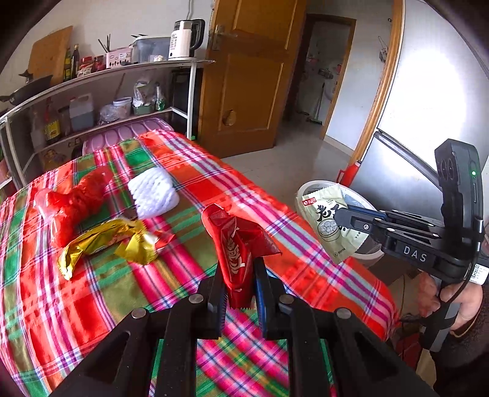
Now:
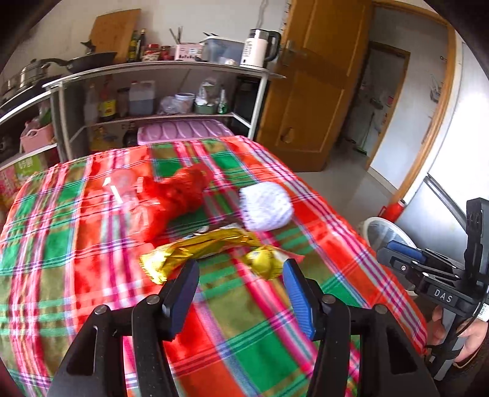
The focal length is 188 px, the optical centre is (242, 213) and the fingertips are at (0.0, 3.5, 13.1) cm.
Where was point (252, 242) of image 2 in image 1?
[133, 229]
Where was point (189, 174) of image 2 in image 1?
[86, 179]
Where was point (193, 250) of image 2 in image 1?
[83, 246]
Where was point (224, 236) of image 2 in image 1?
[105, 228]
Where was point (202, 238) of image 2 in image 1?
[87, 234]
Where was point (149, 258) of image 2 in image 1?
[60, 260]
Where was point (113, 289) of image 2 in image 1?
[42, 291]
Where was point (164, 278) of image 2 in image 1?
[71, 274]
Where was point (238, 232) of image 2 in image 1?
[119, 222]
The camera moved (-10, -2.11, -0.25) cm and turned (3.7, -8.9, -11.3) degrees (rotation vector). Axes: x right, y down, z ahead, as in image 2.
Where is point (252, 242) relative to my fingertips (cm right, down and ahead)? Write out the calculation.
Same point in image 1: (133, 229)
Lens distortion: too large to triangulate
Estimated depth ~ 19.5 cm
Right of the camera = (x - centre x) * depth / focal length = (252 - 242) * 19.5 / 188 = 1.0 cm
Down from the camera = (y - centre y) * depth / focal length = (242 - 213) * 19.5 / 188 = 3.0 cm
From the fingertips = (right, down, depth) - fingertips = (1.0, 3.0, 19.5) - (0.0, 3.5, 13.1) = (1.0, -0.5, 6.4) cm
Between the fingers? no
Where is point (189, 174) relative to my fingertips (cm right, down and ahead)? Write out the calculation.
Same point in image 1: (86, 179)
Lens distortion: too large to triangulate
Estimated depth ~ 21.7 cm
Right of the camera ~ -6.3 cm
Down from the camera ~ -4.7 cm
From the fingertips = (right, down, depth) - fingertips = (-6.3, -4.7, 21.7) - (0.0, 3.5, 13.1) = (-6.3, -8.2, 8.6) cm
Between the fingers? no
